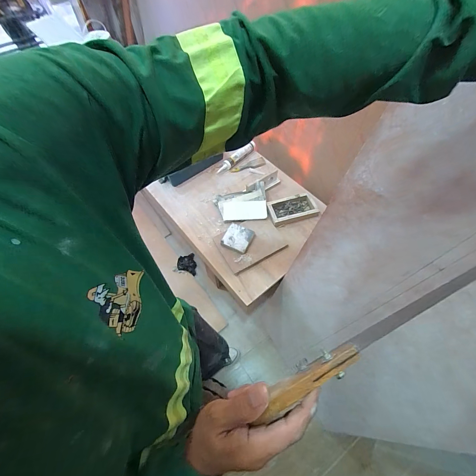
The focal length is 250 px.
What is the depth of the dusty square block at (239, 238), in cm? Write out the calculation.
Edge pixels: (225, 231), (250, 244)
True span ≈ 12.1 cm
Span in pixels = √((250 - 225)² + (244 - 231)²) = 28 px
Depth = focal length × true span / span in pixels = 250 × 12.1 / 28 = 108.0 cm
